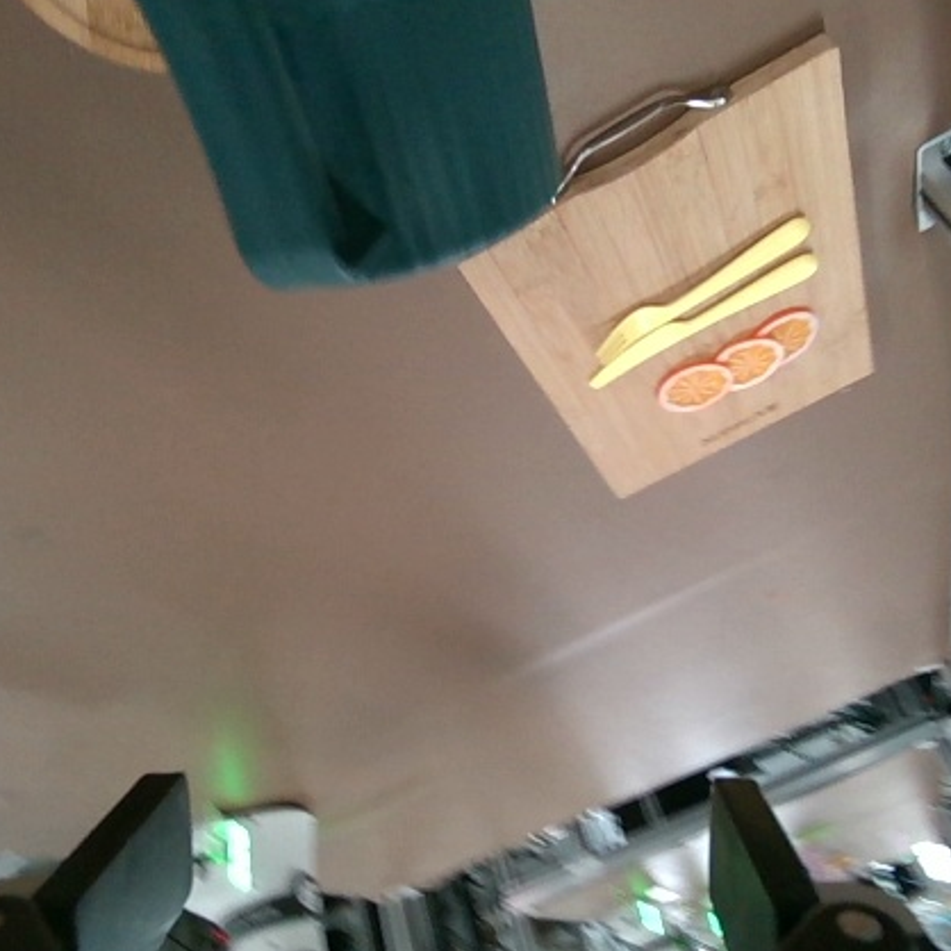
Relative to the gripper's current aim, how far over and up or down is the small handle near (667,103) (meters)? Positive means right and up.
0.099, 0.248
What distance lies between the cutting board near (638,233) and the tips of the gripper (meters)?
0.446
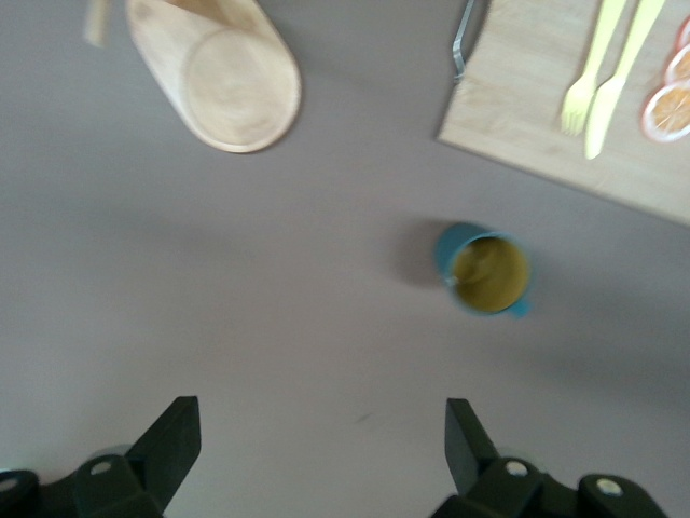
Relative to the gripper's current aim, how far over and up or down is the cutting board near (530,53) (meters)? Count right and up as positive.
0.198, 0.255
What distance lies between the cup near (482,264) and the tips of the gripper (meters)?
0.370
